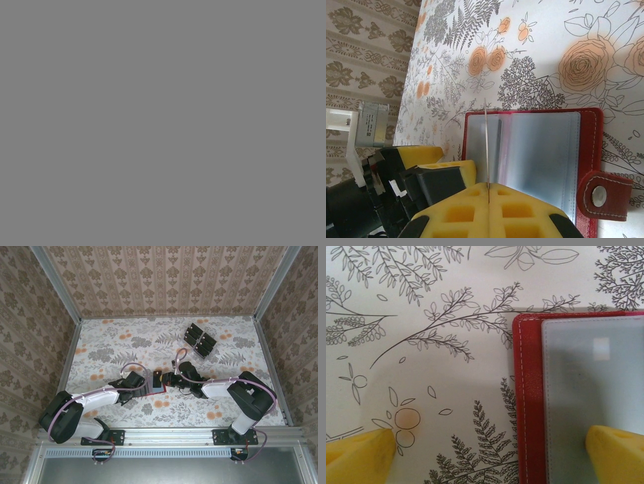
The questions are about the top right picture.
<question>Give an estimate of the distance between the credit card at (x=494, y=134) and the surface at (x=582, y=158). (Unit: cm) Answer in a sentence.</question>
<answer>From the credit card at (x=494, y=134) to the surface at (x=582, y=158) it is 9.0cm.</answer>
<question>Please give distance of the surface at (x=436, y=93) from the surface at (x=355, y=189). (Unit: cm) Tell me briefly.</question>
<answer>The surface at (x=436, y=93) and the surface at (x=355, y=189) are 20.7cm apart.</answer>
<question>Please identify which of the surface at (x=596, y=176) and the credit card at (x=494, y=134) is nearest the camera. Answer in a sentence.</question>
<answer>For the surface at (x=596, y=176) versus the credit card at (x=494, y=134), closer to the camera is the surface at (x=596, y=176).</answer>
